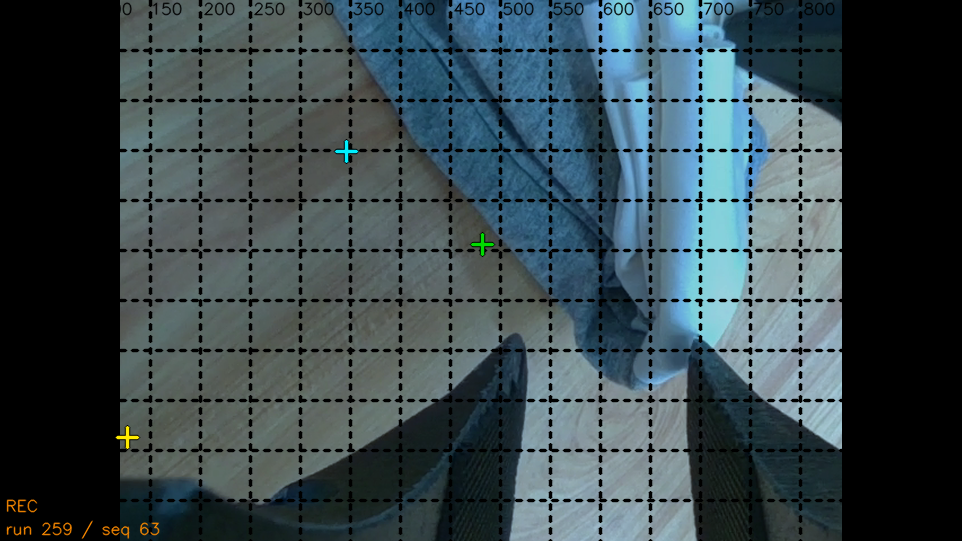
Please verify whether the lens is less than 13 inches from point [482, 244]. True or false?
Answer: true
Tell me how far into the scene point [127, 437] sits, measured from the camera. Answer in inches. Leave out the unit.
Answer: 5.5
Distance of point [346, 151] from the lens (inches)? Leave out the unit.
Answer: 6.0
